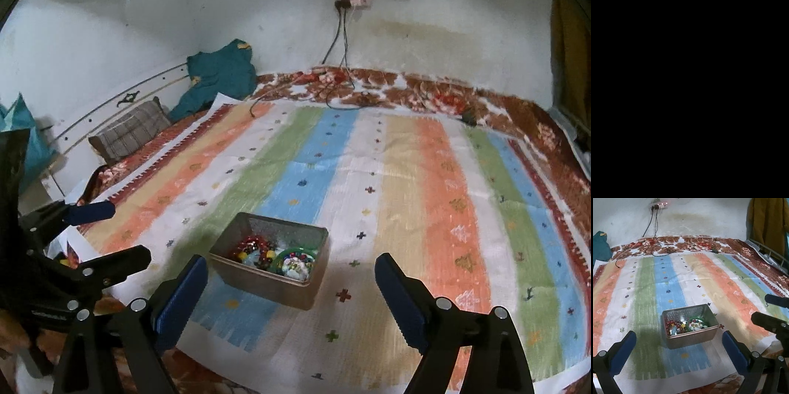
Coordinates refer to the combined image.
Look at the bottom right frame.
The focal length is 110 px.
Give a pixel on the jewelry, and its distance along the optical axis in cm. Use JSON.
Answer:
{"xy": [677, 325], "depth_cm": 32.2}

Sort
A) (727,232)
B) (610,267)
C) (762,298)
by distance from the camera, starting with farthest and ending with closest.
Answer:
(727,232), (610,267), (762,298)

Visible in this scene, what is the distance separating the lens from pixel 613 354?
57 millimetres

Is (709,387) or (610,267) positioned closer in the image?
(709,387)

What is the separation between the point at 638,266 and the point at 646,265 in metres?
0.057

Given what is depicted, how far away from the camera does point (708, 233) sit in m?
1.093

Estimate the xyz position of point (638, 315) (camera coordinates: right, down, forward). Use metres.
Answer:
(-0.182, 0.066, 0.337)

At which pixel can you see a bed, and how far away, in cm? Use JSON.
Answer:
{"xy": [694, 242], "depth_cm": 98.5}

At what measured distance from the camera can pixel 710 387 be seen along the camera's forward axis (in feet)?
0.571

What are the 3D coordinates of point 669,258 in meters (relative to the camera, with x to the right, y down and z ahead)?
(-0.149, -0.280, 0.736)

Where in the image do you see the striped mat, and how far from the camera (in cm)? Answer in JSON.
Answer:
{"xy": [642, 301], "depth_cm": 39.3}

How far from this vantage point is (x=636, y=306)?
1.213ft

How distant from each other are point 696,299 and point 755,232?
1.263m

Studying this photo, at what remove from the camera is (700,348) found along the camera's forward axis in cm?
27.2

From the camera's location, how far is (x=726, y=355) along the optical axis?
0.248 m

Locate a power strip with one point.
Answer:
[659, 204]

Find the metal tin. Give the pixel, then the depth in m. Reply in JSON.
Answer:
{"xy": [691, 340], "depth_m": 0.263}

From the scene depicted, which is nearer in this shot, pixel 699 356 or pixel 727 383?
pixel 727 383

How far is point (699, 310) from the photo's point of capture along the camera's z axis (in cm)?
33.8

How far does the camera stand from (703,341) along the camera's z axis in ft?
0.940

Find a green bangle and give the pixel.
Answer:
(690, 319)

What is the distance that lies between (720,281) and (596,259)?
3.167ft

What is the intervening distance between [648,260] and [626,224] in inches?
23.99
